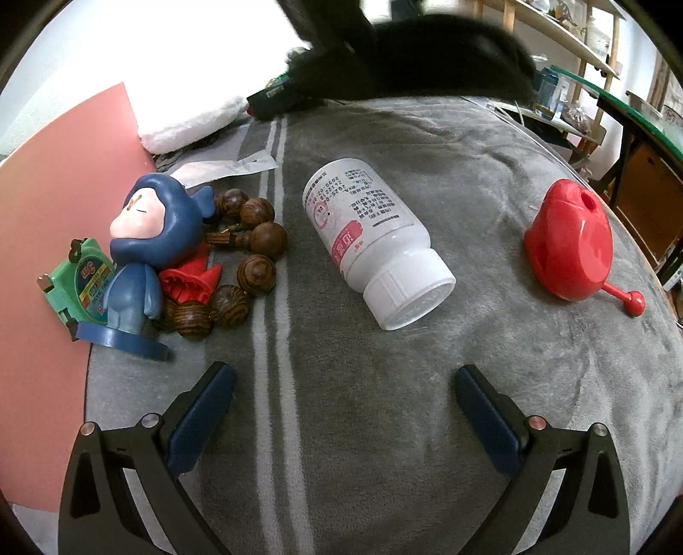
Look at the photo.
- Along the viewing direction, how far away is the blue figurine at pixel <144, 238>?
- Roughly 9.2 centimetres
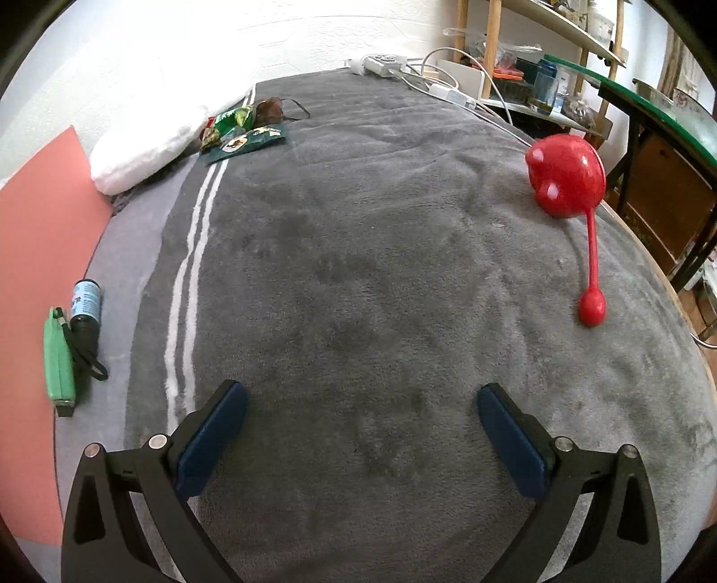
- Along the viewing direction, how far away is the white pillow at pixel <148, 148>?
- Roughly 17.9 centimetres
